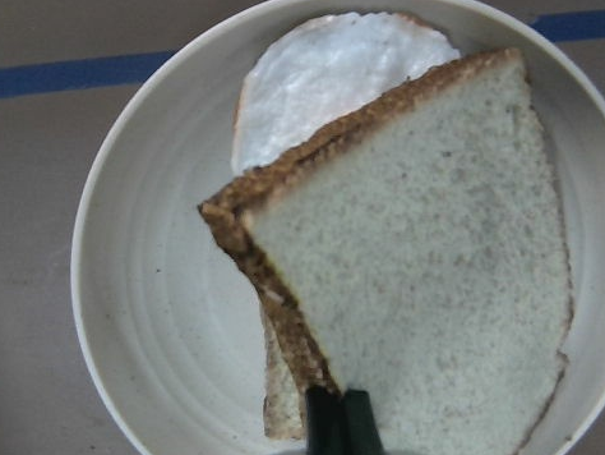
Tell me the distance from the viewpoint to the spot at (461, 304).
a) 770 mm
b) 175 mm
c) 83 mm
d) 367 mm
b) 175 mm
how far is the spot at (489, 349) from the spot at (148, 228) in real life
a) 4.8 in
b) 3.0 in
a) 4.8 in
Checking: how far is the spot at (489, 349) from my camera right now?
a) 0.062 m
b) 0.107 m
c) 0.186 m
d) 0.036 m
c) 0.186 m
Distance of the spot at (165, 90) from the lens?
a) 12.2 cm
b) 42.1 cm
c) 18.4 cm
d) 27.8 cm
c) 18.4 cm
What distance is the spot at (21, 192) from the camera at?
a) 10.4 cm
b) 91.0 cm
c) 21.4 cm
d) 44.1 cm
c) 21.4 cm
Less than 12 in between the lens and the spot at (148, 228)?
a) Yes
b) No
a) Yes
